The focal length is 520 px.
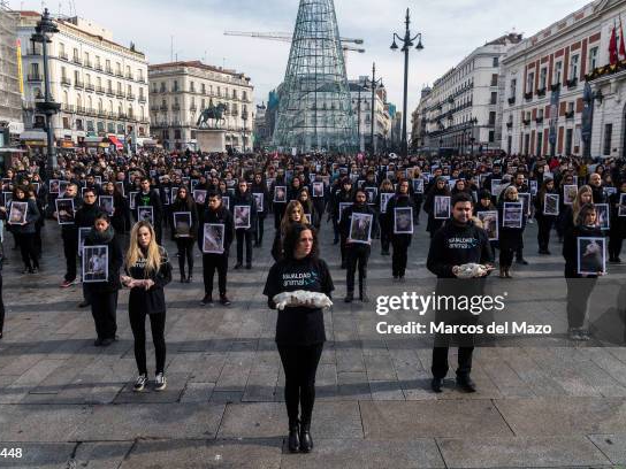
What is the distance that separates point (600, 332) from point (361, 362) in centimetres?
320

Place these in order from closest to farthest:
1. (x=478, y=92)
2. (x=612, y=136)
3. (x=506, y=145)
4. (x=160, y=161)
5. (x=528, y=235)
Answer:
(x=528, y=235) < (x=160, y=161) < (x=612, y=136) < (x=506, y=145) < (x=478, y=92)

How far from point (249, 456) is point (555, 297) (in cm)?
608

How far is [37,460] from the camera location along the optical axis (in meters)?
3.99

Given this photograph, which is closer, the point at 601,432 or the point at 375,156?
the point at 601,432

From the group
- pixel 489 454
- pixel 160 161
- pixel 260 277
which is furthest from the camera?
pixel 160 161

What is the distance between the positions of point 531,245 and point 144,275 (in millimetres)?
10188

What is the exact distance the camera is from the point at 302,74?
1849 inches

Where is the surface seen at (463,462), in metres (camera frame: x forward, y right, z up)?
(3.94, 1.13, -1.72)

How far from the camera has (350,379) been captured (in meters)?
5.39

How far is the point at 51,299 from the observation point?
27.8ft

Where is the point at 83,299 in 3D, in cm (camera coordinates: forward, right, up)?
(837, -374, -106)

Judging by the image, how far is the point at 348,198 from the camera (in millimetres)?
11360

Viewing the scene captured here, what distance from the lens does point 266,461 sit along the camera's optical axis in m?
3.95

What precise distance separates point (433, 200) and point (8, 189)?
35.9 ft

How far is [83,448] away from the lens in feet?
13.6

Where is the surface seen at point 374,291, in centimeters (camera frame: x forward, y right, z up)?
(878, 103, -96)

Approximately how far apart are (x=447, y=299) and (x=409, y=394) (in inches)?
39.6

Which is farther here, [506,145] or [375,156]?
[506,145]

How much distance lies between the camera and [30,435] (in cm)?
435

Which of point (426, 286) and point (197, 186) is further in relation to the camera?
point (197, 186)

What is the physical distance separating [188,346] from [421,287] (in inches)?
172

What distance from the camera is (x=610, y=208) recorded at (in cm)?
1093
